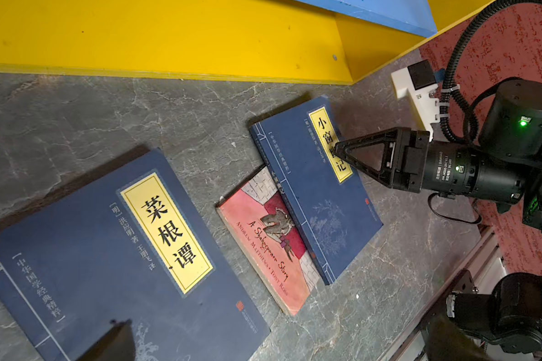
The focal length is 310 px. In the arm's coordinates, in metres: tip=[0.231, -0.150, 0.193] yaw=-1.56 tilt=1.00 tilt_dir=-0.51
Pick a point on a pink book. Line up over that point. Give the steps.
Pink book: at (255, 217)
Where the gripper would land: (131, 309)
Offset right in the image ~ 0.109 m
Offset up in the image ~ 0.076 m
Image right, in the arm's axes = (cos(yaw), sin(yaw)) = (cos(-1.56), sin(-1.56)) = (0.011, -1.000)
Image up, in the arm's axes = (-sin(yaw), cos(yaw)) = (1.000, 0.011)
Move = offset right * image right + offset up * image up = 0.109 * (0.011, -1.000) + 0.076 * (1.000, 0.011) = (0.077, -0.108) m
New position = tip + move = (0.231, -0.150) + (0.077, -0.108) = (0.308, -0.258) m
Distance to move = sqrt(0.077**2 + (-0.108)**2) = 0.133 m
Lined up to begin with (within 0.02 m)? 0.133 >= 0.02, so no
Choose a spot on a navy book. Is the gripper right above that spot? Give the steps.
Navy book: at (116, 255)
Where the gripper would land: (131, 309)
Offset right in the image ~ -0.016 m
Offset up in the image ~ 0.035 m
Image right, in the arm's axes = (cos(yaw), sin(yaw)) = (cos(-1.56), sin(-1.56)) = (0.011, -1.000)
Image up, in the arm's axes = (-sin(yaw), cos(yaw)) = (1.000, 0.011)
Move = offset right * image right + offset up * image up = -0.016 * (0.011, -1.000) + 0.035 * (1.000, 0.011) = (0.035, 0.016) m
New position = tip + move = (0.231, -0.150) + (0.035, 0.016) = (0.266, -0.134) m
Distance to move = sqrt(0.035**2 + 0.016**2) = 0.038 m
Lined up (within 0.02 m)? 0.038 >= 0.02, so no
